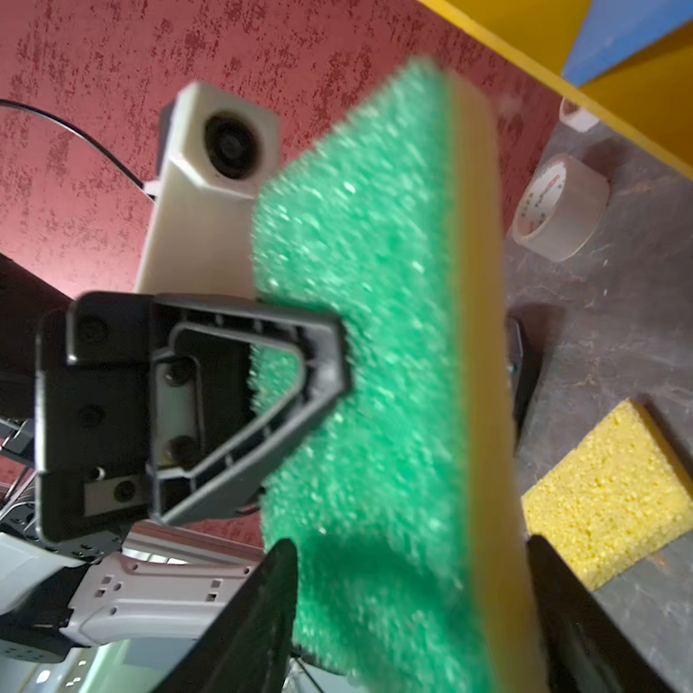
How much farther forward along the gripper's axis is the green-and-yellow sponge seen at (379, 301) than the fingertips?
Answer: Approximately 0.011 metres.
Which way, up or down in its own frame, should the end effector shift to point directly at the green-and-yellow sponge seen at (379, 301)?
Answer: Up.
